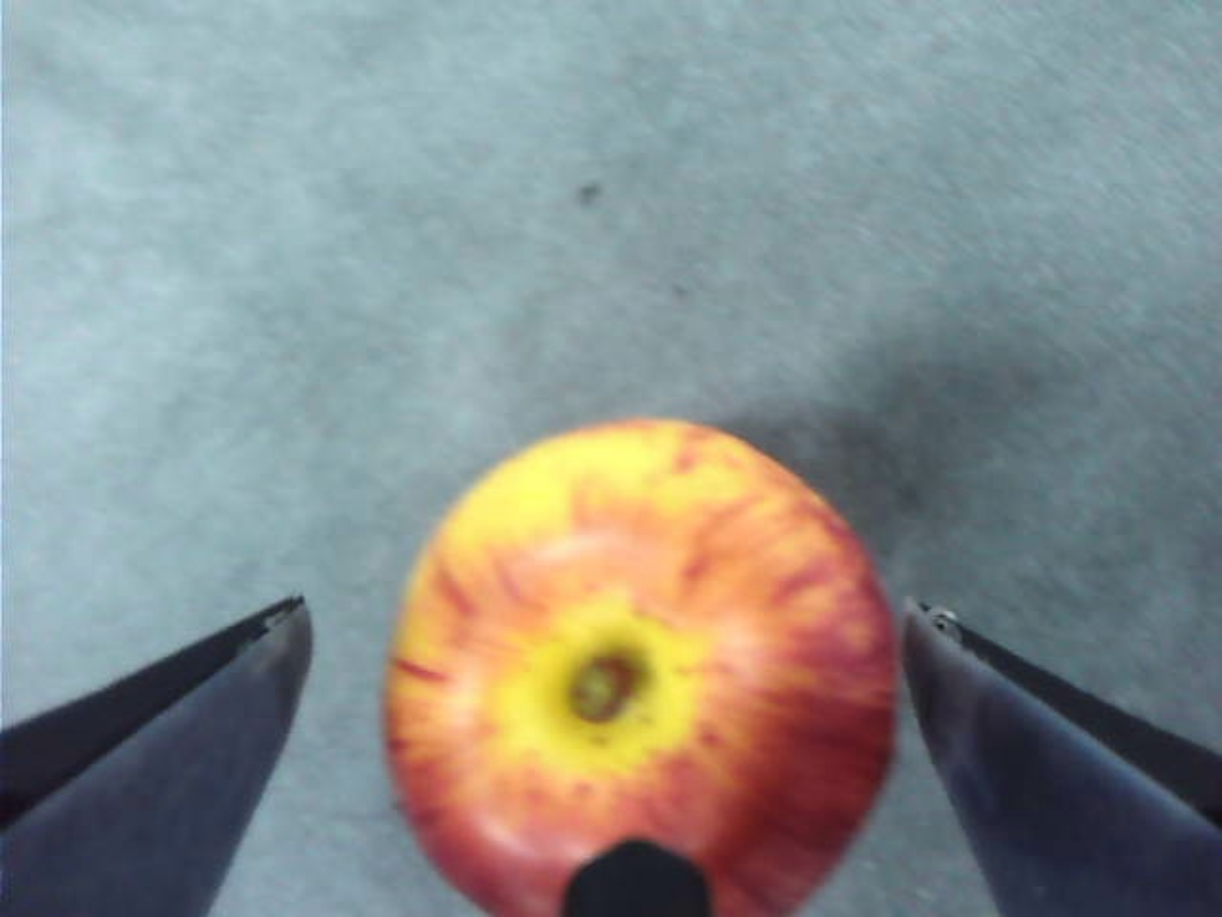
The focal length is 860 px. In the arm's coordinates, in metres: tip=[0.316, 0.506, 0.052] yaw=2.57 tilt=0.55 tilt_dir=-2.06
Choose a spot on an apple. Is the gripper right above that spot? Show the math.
Apple: at (640, 652)
Going straight down, the gripper lands at: (625, 622)
Error right in the picture ~ 0.004 m
Error up in the picture ~ -0.004 m
Picture right, in the arm's axes = (cos(yaw), sin(yaw)) = (cos(2.57), sin(2.57)) = (-0.841, 0.541)
Picture up, in the arm's axes = (-sin(yaw), cos(yaw)) = (-0.541, -0.841)
Move = error right * picture right + error up * picture up = 0.004 * (-0.841, 0.541) + (-0.004) * (-0.541, -0.841) = (-0.001, 0.006) m
Target = tip + move = (0.316, 0.506) + (-0.001, 0.006) = (0.315, 0.512) m
Distance to move = sqrt((-0.001)**2 + 0.006**2) = 0.006 m
Lined up (within 0.02 m)? 0.006 < 0.02, so yes
